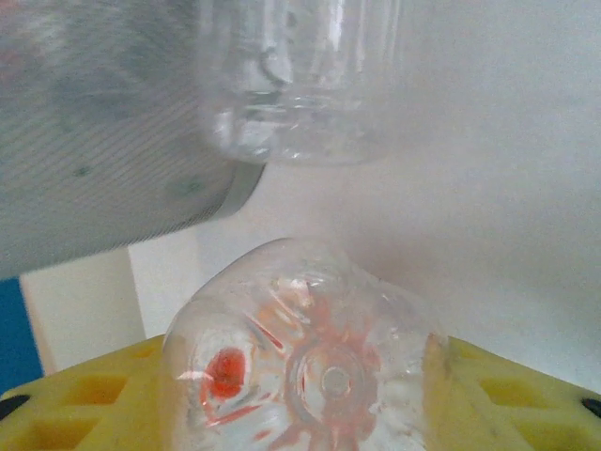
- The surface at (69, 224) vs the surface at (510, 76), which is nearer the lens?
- Of the two, the surface at (69, 224) and the surface at (510, 76), the one nearest the camera is the surface at (510, 76).
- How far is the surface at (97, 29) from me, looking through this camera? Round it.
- Seen from the camera, the surface at (97, 29) lies at a depth of 11 cm.
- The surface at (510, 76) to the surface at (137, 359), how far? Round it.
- Measured point to point, the surface at (510, 76) and the surface at (137, 359) are 11 cm apart.
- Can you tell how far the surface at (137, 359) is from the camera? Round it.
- The camera depth at the surface at (137, 359) is 8 cm.
